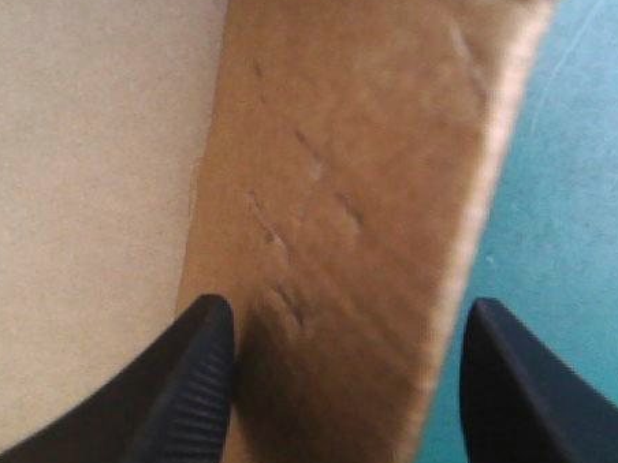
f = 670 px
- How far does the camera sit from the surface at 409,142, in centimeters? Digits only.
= 9.3
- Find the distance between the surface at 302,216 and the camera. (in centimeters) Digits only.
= 11.8
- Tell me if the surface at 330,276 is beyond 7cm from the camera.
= Yep
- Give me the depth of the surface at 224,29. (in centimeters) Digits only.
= 16.4
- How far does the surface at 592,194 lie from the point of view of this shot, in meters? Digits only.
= 0.170
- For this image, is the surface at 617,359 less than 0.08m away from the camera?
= Nope
